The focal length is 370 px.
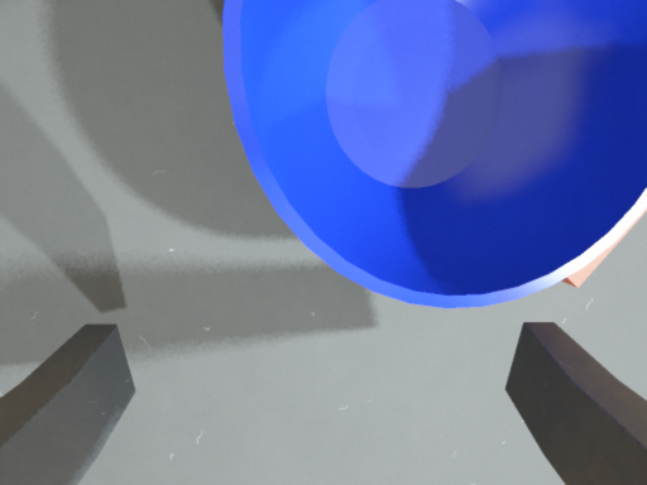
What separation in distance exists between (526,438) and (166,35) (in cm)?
19.3

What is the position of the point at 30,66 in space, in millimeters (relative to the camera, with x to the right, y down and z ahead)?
(-76, -46, 95)

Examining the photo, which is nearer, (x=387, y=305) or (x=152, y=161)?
(x=152, y=161)

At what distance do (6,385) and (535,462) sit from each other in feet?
0.647

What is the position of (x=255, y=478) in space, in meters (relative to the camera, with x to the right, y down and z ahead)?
(-0.025, 0.086, 0.134)

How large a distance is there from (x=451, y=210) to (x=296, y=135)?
0.170 feet

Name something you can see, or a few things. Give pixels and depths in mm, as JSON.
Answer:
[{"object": "bowl", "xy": [445, 135], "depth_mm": 113}]

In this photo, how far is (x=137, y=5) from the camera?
0.096 meters

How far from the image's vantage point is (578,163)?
0.329 feet

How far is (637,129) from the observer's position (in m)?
0.091

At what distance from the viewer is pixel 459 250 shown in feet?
0.330

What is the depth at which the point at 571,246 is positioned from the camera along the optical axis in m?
0.089

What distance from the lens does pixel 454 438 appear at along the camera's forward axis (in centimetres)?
14.5

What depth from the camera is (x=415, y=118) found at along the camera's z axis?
11.0cm

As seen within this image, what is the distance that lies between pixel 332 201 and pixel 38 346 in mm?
100

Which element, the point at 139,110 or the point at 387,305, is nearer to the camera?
the point at 139,110

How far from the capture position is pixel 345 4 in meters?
0.097
